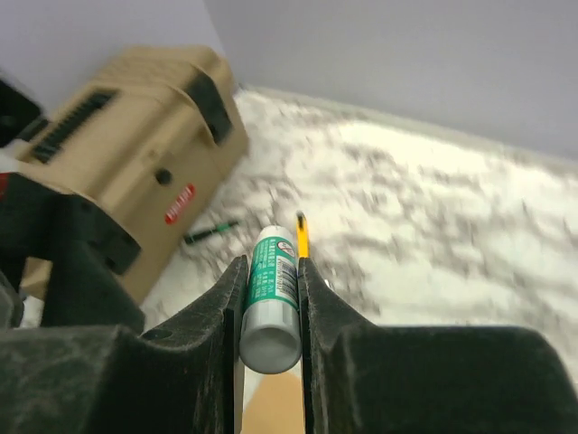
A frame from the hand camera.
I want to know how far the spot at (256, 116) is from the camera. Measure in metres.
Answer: 0.786 metres.
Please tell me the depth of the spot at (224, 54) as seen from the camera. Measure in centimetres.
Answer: 84.8 centimetres.
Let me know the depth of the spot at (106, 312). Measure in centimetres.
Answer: 21.0 centimetres.
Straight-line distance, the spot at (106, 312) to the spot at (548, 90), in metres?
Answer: 0.589 metres.
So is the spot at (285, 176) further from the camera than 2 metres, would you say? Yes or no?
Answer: No.
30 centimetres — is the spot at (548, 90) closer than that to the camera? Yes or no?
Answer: No.
